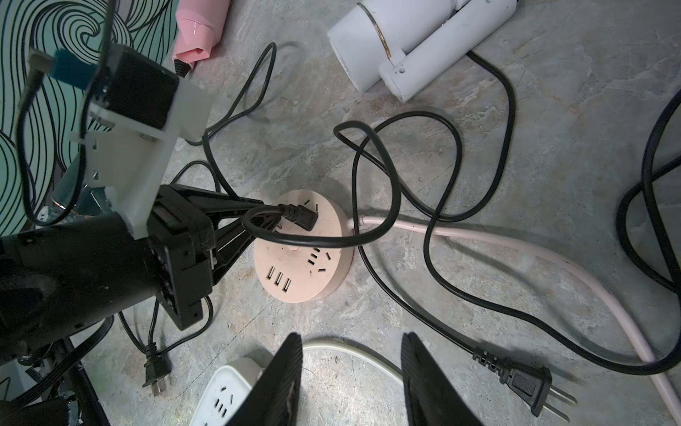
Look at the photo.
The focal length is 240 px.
Q1. With pixel rows counted downward from the top edge, which has the smaller row number, the gold-banded white blow dryer at (354,47) or the round peach socket hub at (302,269)?
A1. the gold-banded white blow dryer

Q2. Which gripper side, right or left, should face the round peach socket hub at (302,269) for a sideways push, as the camera sees it?
A2. left

